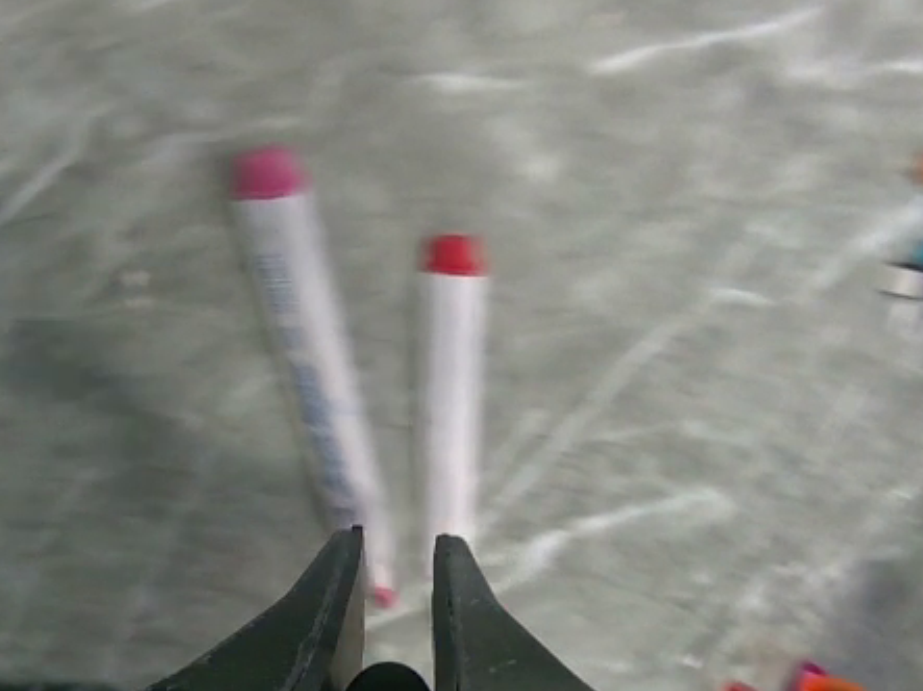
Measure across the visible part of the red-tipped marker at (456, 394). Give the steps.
True size ≈ 1.6 cm
Opposite edges: (414, 393), (481, 396)
Size in pixels = sqrt((481 - 414)^2 + (396 - 393)^2) = 67 px
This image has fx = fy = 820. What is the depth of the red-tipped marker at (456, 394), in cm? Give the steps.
Depth = focal length * true size / size in pixels = 820 * 1.6 / 67 = 19.6 cm
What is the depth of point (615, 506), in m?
0.256
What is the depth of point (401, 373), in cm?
18.9
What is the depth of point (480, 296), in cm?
19.4
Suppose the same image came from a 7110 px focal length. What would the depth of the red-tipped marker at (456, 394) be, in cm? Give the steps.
Depth = focal length * true size / size in pixels = 7110 * 1.6 / 67 = 169.8 cm
